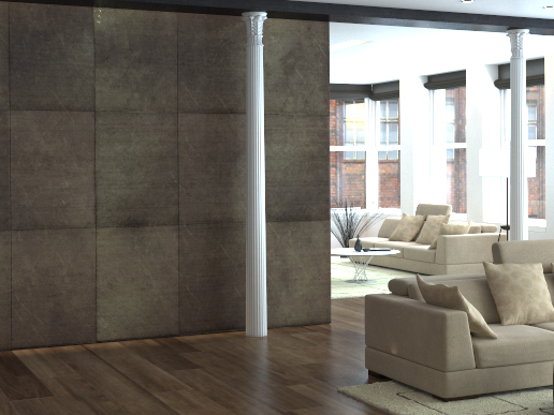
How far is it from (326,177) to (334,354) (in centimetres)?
203

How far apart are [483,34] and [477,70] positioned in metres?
3.37

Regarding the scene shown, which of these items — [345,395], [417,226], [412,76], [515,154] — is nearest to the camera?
[345,395]

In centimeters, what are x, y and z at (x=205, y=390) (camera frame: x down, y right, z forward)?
(124, -48, 650)

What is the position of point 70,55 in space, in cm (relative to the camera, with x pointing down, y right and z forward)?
(-130, -176, 803)

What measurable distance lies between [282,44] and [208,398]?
382 centimetres

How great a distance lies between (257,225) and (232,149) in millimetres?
756

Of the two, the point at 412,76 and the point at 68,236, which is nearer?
the point at 68,236

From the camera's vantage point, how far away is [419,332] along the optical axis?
6305mm

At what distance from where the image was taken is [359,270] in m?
12.4

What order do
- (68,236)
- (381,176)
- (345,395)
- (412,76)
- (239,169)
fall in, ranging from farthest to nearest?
(381,176), (412,76), (239,169), (68,236), (345,395)

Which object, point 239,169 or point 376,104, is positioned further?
point 376,104

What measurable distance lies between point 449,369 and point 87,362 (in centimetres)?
290

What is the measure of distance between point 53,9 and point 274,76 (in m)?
2.12

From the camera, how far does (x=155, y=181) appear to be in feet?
27.5

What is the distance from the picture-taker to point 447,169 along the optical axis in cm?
1546

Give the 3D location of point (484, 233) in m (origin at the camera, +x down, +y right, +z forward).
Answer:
(0.35, 2.81, 12.98)

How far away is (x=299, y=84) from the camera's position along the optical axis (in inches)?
353

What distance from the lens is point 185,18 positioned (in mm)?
8457

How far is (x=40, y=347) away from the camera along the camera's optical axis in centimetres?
805

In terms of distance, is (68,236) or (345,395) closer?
(345,395)

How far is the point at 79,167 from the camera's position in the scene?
811cm

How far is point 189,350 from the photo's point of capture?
7.93 meters
